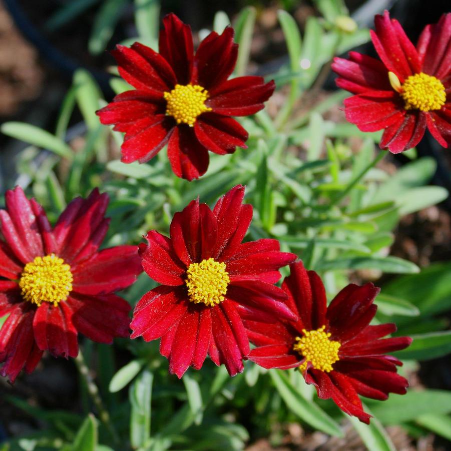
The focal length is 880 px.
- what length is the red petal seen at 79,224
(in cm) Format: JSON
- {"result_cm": 2}
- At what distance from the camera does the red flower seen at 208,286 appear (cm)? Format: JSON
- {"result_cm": 19}
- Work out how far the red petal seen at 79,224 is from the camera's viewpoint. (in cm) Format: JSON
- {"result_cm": 21}
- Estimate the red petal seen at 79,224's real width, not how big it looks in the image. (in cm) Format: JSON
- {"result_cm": 1}
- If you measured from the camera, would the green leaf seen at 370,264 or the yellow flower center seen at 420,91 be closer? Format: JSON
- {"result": "yellow flower center"}
